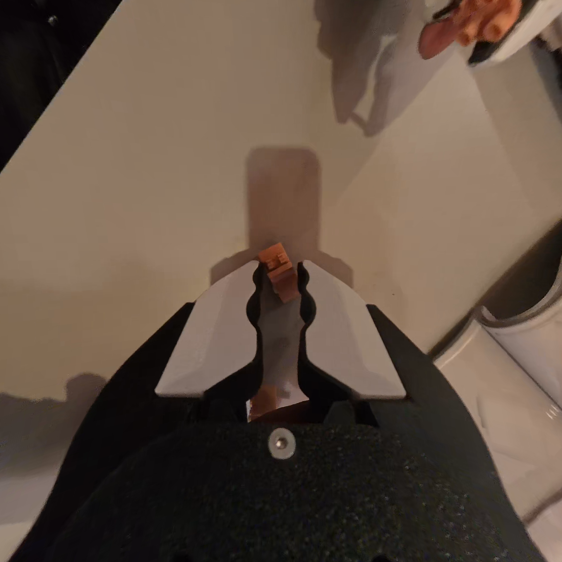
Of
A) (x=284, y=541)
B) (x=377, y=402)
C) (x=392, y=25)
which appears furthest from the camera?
(x=392, y=25)

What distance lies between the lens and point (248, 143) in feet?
0.500

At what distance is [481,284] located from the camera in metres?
0.171

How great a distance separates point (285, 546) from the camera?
0.123 ft

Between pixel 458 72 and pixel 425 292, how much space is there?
0.476 feet

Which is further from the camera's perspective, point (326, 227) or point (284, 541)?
point (326, 227)

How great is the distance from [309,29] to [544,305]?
218 millimetres

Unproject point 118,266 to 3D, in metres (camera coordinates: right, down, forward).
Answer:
(-0.109, -0.010, 0.158)

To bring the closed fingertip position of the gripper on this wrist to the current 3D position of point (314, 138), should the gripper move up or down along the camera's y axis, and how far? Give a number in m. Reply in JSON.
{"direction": "up", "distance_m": 0.084}

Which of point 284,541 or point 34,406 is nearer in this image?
point 284,541

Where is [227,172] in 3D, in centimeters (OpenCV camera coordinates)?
(-3.5, -7.1, 15.4)

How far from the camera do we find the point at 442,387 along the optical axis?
0.215 feet

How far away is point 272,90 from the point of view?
0.149 metres

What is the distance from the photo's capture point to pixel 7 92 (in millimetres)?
137

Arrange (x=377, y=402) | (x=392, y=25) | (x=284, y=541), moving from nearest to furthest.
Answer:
(x=284, y=541) < (x=377, y=402) < (x=392, y=25)

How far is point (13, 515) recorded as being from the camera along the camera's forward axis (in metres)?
0.177

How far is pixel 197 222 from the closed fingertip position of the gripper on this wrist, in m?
0.064

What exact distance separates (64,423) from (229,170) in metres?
0.214

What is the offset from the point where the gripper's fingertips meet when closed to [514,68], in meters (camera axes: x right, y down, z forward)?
(0.153, -0.129, 0.010)

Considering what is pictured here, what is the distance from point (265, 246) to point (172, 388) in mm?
112

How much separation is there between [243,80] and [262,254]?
0.110 metres

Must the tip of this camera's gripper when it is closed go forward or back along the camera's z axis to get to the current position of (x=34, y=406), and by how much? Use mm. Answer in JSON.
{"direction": "forward", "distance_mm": 23}

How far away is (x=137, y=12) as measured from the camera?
0.140 meters

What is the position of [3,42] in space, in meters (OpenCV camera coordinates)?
(-0.152, -0.131, 0.129)

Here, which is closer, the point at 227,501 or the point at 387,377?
the point at 227,501

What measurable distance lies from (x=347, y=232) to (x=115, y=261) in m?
0.158

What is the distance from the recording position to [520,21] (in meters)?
0.056
